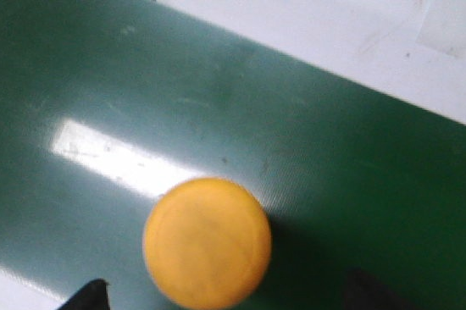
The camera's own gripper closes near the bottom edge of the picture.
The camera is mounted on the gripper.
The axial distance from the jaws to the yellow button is 1.0 cm.
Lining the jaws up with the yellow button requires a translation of 0.7 cm left and 1.9 cm up.
